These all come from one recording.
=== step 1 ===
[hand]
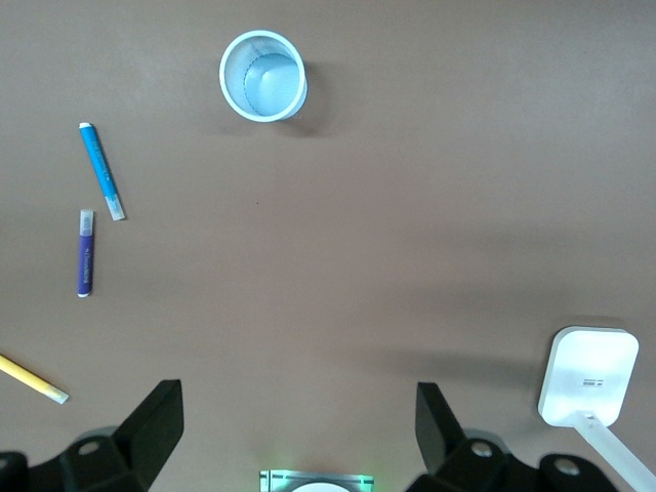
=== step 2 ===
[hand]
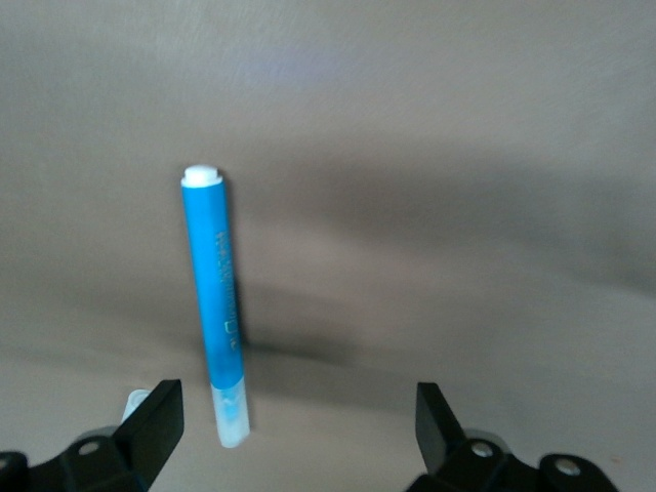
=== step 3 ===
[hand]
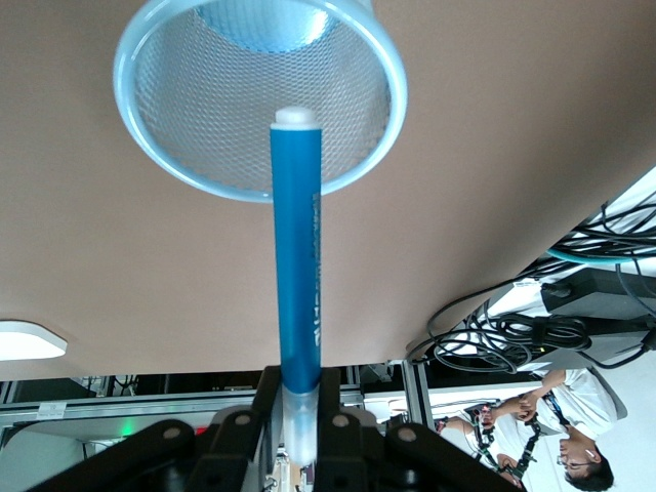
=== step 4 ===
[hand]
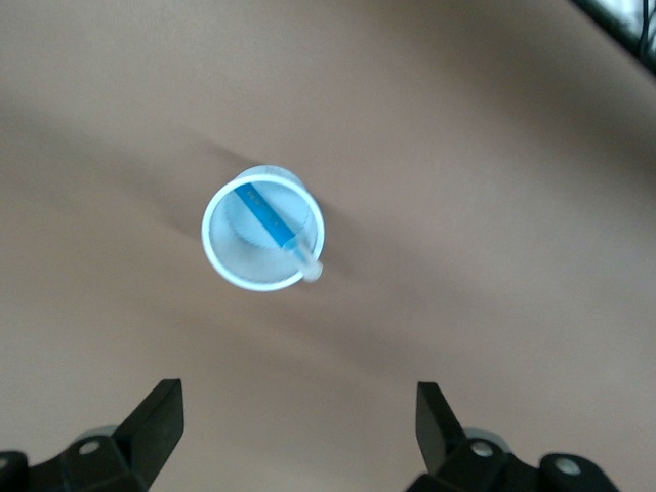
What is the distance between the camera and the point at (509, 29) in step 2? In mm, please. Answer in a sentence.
The scene depth at the point at (509, 29) in step 2 is 133 millimeters.

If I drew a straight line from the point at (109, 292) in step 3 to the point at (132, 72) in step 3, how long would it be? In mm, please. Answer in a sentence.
The Euclidean distance from the point at (109, 292) in step 3 to the point at (132, 72) in step 3 measures 396 millimeters.

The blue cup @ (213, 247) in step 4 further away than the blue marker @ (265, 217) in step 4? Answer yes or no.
No.

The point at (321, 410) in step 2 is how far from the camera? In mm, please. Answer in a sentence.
The camera sees the point at (321, 410) in step 2 at a depth of 191 millimeters.

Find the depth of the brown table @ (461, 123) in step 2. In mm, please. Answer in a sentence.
Looking through the camera, the brown table @ (461, 123) in step 2 is about 144 millimeters away.

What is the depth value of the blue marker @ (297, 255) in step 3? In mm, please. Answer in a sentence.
The distance between the lens and the blue marker @ (297, 255) in step 3 is 116 millimeters.

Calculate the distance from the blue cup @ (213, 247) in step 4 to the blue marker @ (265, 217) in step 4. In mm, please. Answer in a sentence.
The actual distance between the blue cup @ (213, 247) in step 4 and the blue marker @ (265, 217) in step 4 is close to 74 millimeters.

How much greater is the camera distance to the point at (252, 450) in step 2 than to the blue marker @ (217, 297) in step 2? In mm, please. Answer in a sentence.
Along the optical axis, the point at (252, 450) in step 2 lies beyond the blue marker @ (217, 297) in step 2 by 41 millimeters.

